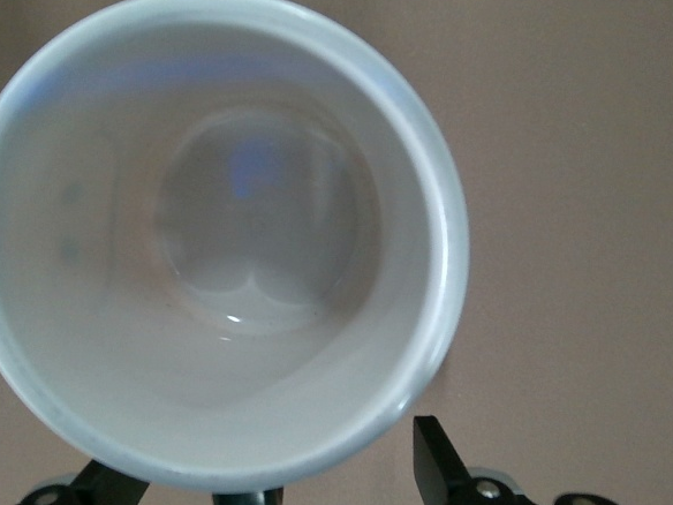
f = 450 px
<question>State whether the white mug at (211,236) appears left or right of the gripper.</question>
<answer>Left.</answer>
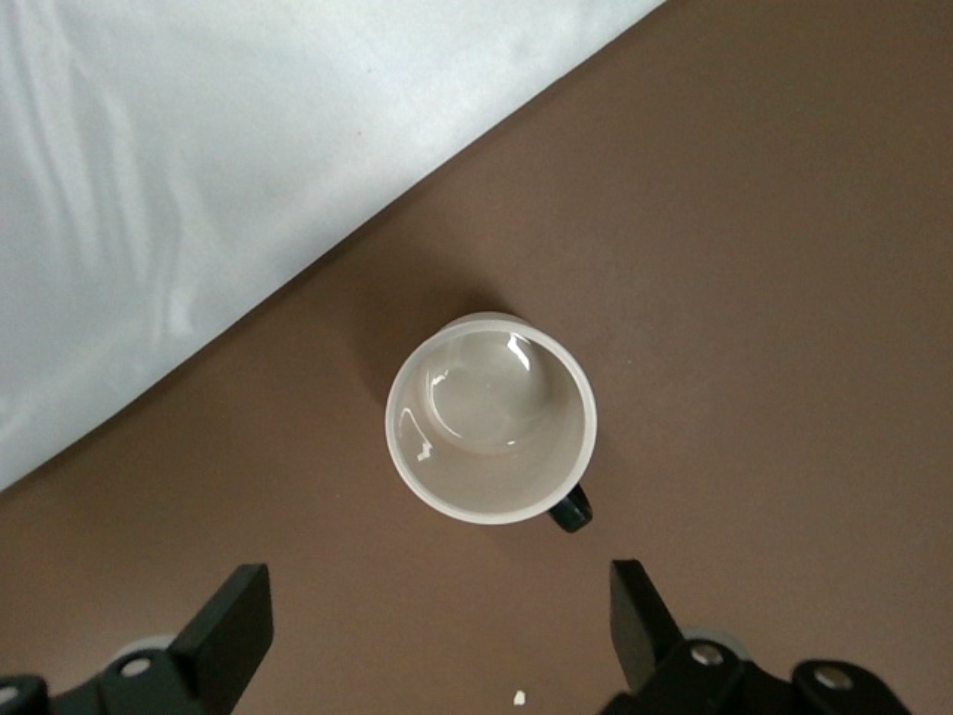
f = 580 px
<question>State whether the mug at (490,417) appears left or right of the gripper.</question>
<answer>Right.</answer>
